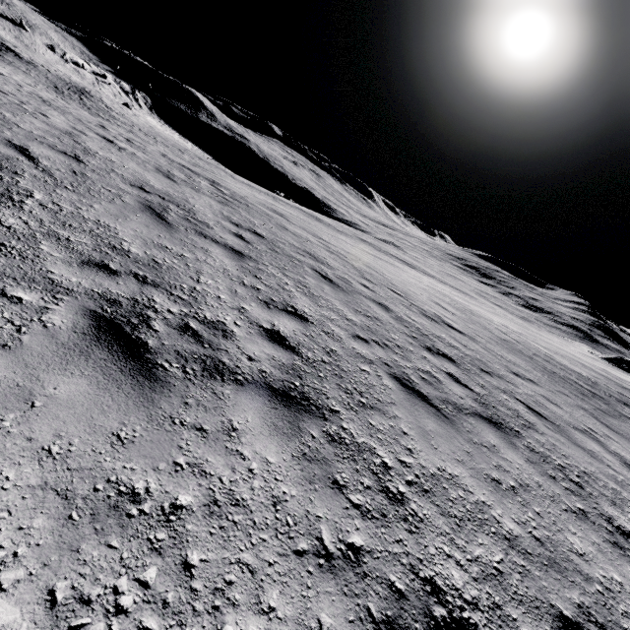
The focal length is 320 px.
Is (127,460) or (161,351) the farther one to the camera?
(161,351)

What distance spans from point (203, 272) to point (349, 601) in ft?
14.5

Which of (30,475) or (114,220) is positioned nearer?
(30,475)

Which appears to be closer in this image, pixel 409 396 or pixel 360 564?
pixel 360 564

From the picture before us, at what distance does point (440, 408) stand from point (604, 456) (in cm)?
483

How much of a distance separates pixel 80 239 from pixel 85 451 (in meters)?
3.20

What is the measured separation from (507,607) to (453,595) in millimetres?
553

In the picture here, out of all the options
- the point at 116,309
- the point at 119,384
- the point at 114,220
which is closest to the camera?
the point at 119,384

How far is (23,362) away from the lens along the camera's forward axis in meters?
2.31

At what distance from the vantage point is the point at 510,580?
2.78m

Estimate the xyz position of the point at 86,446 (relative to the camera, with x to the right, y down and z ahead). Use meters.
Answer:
(-1.48, 0.85, 2.04)

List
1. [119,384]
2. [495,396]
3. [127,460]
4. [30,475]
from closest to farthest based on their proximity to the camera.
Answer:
1. [30,475]
2. [127,460]
3. [119,384]
4. [495,396]

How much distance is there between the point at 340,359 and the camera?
4.76m

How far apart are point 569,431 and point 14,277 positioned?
9.90 metres

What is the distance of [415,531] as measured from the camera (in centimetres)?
274

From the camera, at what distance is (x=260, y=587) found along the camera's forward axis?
186 cm

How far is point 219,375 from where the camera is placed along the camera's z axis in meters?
3.21

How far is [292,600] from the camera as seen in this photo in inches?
74.0

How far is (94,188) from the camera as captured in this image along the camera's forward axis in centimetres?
572

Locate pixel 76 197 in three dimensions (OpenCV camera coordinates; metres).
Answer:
(-3.85, -1.90, 5.08)

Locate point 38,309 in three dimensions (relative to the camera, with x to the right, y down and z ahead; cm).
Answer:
(-245, -5, 280)

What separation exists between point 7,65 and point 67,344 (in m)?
55.3

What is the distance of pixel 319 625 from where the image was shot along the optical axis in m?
1.84
